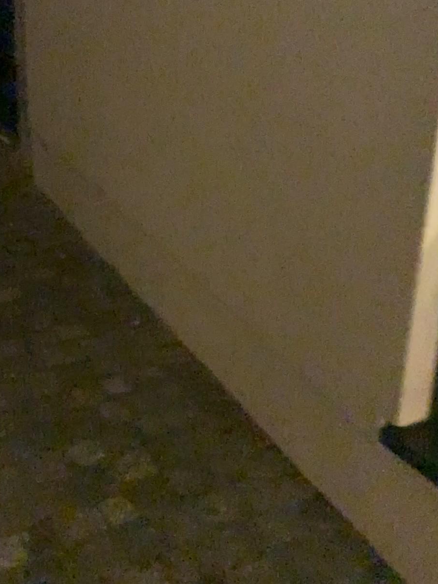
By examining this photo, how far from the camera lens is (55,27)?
9.57ft

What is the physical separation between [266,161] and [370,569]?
92cm

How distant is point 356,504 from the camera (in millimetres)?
1752

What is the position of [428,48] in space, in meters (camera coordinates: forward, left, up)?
(1.33, -0.36, 0.42)

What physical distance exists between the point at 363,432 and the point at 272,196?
572 millimetres

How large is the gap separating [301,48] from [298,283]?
53cm

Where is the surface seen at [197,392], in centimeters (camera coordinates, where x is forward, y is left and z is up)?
(220, 6, -28)

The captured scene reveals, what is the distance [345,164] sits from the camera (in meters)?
1.59

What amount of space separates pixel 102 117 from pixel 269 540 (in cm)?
155

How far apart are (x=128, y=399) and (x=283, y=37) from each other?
1.04 metres

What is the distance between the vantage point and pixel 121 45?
2434mm

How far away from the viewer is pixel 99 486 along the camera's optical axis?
184 cm

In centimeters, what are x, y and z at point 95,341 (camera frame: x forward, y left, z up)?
(238, 38, -15)

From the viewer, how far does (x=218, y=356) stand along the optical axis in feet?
7.26

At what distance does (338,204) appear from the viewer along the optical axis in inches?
64.3

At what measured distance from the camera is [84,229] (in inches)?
117

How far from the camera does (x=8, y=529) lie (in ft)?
5.60
